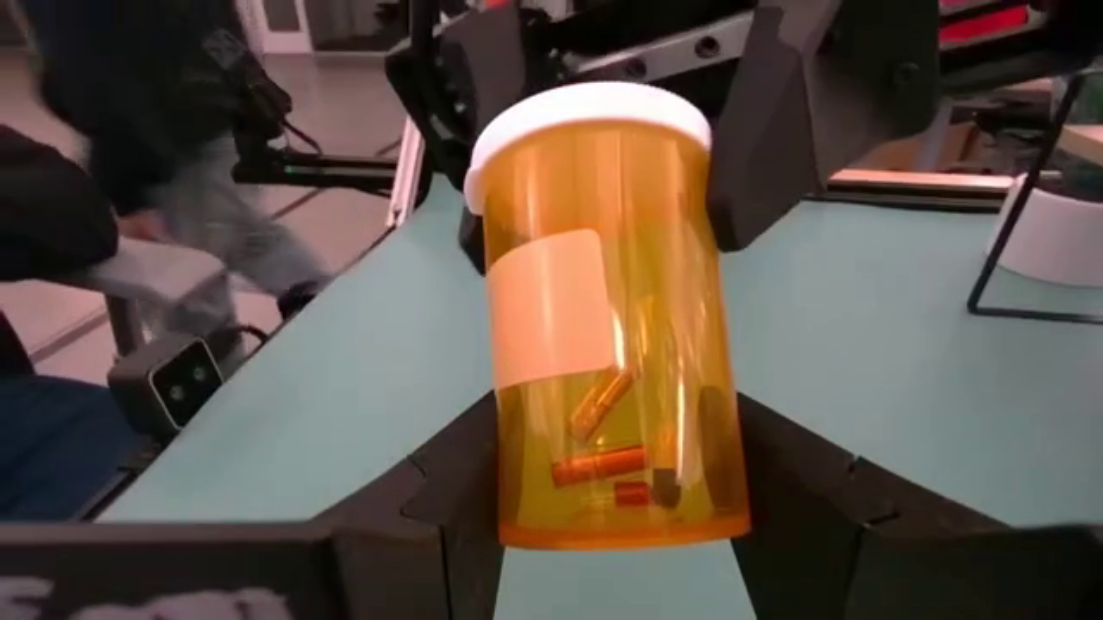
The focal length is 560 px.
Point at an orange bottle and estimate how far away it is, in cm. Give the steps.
Position in the image: (605, 343)
Endpoints: (581, 86), (626, 547)
Size in pixels = sqrt((626 - 581)^2 + (547 - 86)^2) = 463 px
Real size ≈ 6.7 cm
Depth = focal length * real size / size in pixels = 560 * 6.7 / 463 = 8.1 cm
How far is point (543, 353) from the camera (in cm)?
8.1
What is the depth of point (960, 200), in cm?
60.9
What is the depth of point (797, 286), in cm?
46.3
